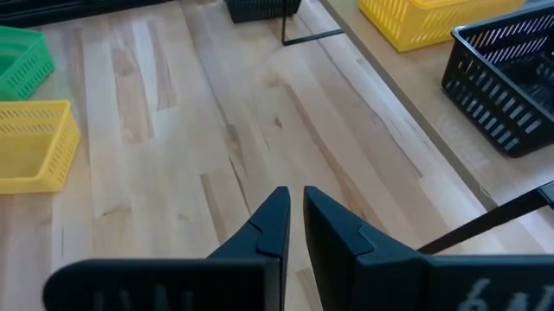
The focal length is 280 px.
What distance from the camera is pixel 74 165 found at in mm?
371

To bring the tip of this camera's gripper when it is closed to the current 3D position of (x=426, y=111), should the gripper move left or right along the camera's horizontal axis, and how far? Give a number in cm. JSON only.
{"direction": "right", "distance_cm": 12.0}

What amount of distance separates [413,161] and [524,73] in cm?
15.5

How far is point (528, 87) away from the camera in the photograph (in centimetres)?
27.6

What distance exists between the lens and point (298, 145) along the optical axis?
1.302 feet

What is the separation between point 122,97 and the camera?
436 millimetres

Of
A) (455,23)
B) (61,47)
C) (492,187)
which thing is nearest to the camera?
(492,187)

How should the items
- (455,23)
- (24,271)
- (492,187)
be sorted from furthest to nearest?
(24,271)
(455,23)
(492,187)

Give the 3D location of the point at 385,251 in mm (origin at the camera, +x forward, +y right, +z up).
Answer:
(61, 24, -21)

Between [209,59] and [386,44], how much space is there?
309 millimetres

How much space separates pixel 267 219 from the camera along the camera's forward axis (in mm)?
76

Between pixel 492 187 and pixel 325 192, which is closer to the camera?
pixel 492 187

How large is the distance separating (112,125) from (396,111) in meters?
0.429

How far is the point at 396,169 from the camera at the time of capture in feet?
1.249

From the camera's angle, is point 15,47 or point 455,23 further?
point 15,47

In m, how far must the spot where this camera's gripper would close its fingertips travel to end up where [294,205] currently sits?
0.246

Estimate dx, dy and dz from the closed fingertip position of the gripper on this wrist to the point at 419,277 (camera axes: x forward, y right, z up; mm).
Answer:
(-71, 9, 1)

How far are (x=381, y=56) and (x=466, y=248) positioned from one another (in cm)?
24.5

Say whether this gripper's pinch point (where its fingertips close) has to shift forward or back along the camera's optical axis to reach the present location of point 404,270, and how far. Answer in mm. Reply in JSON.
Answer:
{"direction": "back", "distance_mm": 67}

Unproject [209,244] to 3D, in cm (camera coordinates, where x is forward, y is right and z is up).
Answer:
(32.2, -7.8, -10.3)

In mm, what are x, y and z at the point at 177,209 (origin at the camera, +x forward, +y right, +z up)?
(343, -122, -67)

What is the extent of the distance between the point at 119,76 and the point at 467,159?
494mm

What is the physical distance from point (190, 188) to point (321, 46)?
0.346 m

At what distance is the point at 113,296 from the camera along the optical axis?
0.113 feet

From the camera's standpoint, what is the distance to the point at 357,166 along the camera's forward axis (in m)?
0.382

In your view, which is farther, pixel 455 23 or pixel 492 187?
pixel 455 23

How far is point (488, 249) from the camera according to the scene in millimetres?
328
